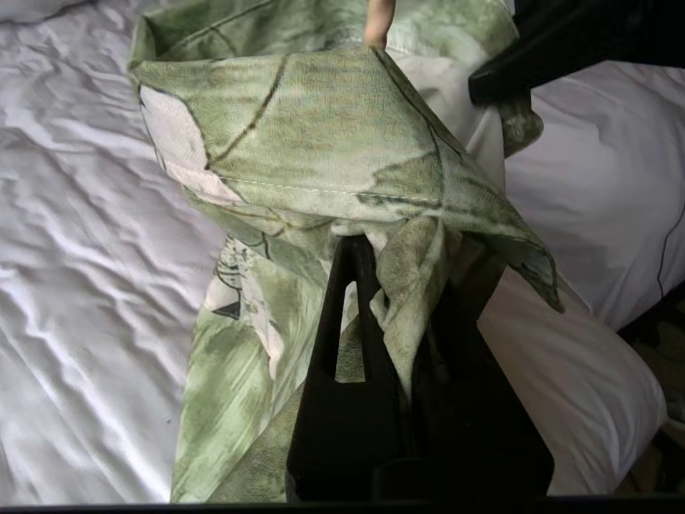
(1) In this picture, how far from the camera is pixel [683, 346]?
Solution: The depth is 1498 millimeters.
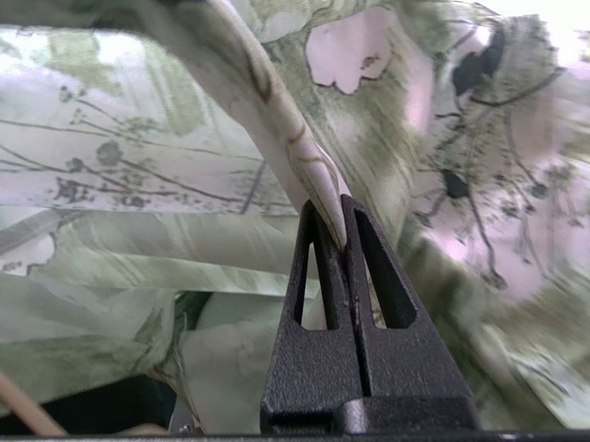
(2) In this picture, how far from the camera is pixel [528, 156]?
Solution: The depth is 196 millimeters.
